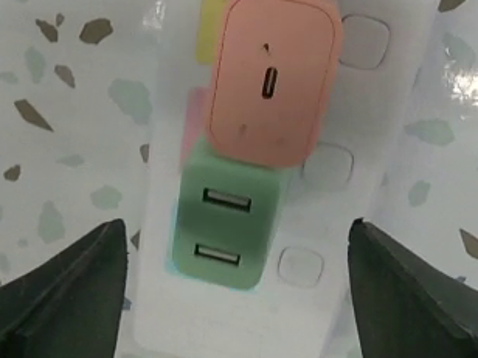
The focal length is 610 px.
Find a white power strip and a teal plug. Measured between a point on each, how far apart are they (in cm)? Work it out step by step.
White power strip: at (269, 332), depth: about 23.4 cm
Teal plug: at (232, 200), depth: about 15.7 cm
Difference in the image plane: about 5.6 cm
Depth difference = 23.4 - 15.7 = 7.7 cm
Distance = sqrt(difference in the image plane^2 + depth difference^2) = sqrt(5.6^2 + 7.7^2) = 9.5 cm
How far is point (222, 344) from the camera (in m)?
0.24
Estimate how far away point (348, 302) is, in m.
0.26
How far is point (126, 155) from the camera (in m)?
0.25
